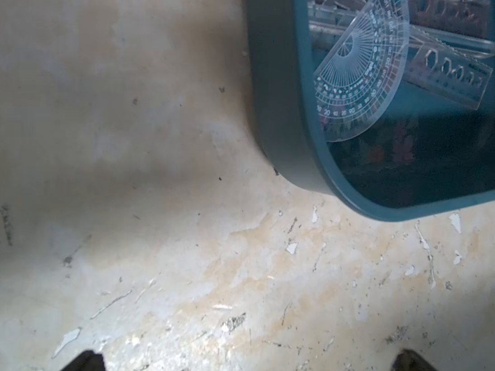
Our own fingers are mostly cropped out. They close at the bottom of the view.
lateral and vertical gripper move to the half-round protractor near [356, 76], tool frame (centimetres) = right by 7; up by 6
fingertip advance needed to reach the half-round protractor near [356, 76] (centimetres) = 14
